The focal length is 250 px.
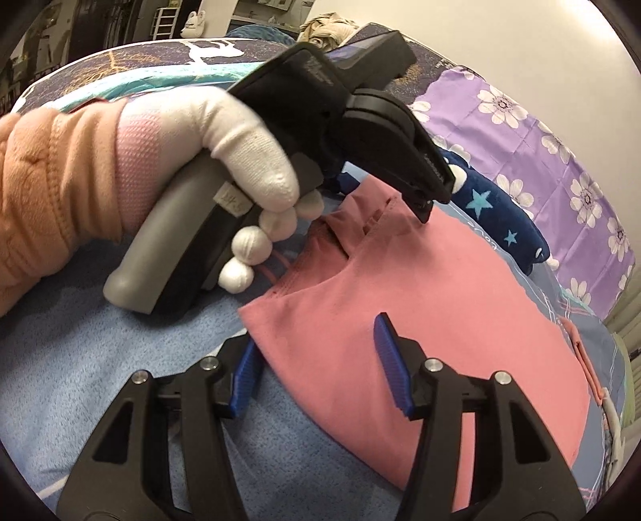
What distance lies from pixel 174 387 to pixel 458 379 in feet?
0.317

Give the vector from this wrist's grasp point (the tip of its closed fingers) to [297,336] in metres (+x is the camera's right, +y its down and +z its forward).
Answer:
(-0.013, 0.002, -0.017)

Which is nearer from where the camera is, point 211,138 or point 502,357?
point 211,138

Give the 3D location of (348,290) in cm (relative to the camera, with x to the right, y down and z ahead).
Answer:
(1.4, 2.0, 13.9)

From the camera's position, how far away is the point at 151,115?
6.6cm

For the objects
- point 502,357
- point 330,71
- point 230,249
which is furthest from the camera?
point 502,357

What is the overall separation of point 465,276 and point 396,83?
1.096 metres

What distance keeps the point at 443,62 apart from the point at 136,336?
139.9 centimetres

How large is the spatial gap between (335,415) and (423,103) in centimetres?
116.4

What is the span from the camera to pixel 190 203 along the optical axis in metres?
0.087

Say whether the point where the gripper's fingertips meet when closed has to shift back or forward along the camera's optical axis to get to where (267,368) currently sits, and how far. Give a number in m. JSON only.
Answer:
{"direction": "back", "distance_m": 0.026}

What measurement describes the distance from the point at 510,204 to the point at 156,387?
524mm

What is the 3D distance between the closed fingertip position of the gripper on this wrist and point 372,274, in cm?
4.6

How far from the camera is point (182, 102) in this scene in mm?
71

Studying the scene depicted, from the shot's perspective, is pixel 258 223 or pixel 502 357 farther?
pixel 502 357

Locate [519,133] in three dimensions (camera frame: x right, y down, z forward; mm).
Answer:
(859, -530, 725)

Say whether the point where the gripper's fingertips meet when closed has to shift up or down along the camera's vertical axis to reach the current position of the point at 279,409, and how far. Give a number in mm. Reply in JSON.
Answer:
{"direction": "down", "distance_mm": 30}

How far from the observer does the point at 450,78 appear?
2.709ft

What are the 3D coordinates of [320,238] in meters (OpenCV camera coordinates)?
(-0.001, -0.011, 0.161)

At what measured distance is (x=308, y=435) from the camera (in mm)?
87

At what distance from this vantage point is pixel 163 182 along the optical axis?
3.31 inches

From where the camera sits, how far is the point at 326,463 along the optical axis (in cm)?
7.9

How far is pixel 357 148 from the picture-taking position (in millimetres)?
113

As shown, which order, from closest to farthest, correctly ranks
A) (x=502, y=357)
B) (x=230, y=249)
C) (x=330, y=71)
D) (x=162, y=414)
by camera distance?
(x=162, y=414)
(x=330, y=71)
(x=230, y=249)
(x=502, y=357)

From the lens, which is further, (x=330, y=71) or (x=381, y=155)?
(x=381, y=155)

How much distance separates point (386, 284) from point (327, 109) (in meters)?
0.108

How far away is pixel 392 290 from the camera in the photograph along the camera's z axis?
15.1cm
